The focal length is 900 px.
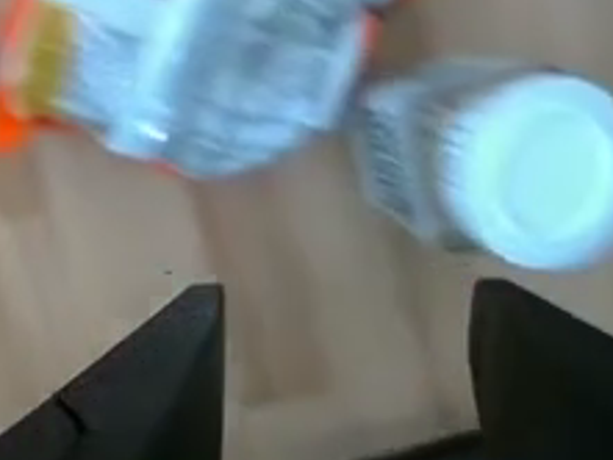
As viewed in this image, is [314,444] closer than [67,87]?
No

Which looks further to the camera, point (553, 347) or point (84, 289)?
point (84, 289)

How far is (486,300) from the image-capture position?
0.339 ft

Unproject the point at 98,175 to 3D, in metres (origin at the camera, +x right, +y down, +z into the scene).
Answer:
(-0.068, -0.018, 0.287)

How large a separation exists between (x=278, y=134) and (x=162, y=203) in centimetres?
5.9

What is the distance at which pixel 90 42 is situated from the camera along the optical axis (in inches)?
9.49

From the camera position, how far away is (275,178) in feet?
0.985

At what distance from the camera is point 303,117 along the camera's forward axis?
25.3cm

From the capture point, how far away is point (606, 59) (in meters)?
0.318

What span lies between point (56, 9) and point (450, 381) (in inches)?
7.39

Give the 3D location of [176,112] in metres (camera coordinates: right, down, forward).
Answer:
(-0.036, -0.033, 0.247)

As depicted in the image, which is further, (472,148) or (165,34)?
(165,34)

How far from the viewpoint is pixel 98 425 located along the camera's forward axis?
0.070m

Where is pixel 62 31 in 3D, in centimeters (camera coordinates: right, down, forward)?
(-6.7, -5.4, 24.0)

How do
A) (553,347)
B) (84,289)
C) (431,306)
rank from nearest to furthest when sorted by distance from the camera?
(553,347), (84,289), (431,306)

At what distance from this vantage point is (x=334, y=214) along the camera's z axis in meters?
0.307

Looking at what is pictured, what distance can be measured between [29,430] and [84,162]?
0.225 metres

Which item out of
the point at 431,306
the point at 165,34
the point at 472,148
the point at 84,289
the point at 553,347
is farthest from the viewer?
the point at 431,306

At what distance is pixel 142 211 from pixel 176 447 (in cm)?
22.2

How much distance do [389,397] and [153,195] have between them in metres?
0.111

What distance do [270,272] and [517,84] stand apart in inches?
4.91

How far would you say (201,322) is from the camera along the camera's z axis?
0.302 feet

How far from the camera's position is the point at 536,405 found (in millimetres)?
88
